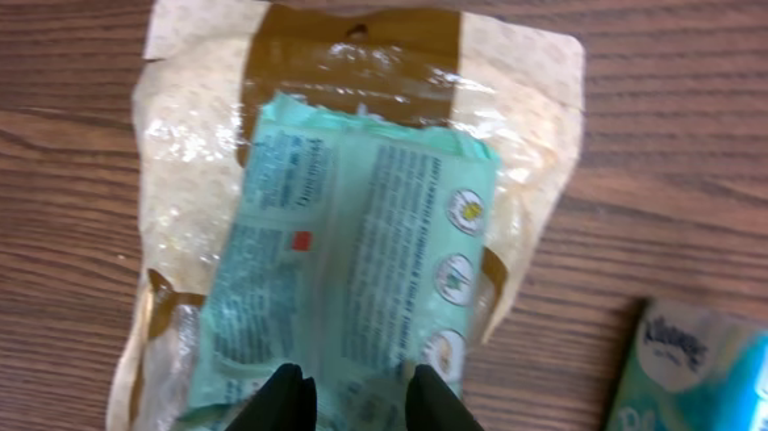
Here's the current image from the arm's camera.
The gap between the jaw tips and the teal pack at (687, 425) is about 9.4 cm.
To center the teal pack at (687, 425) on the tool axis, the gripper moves 9.1 cm right and 2.2 cm down.
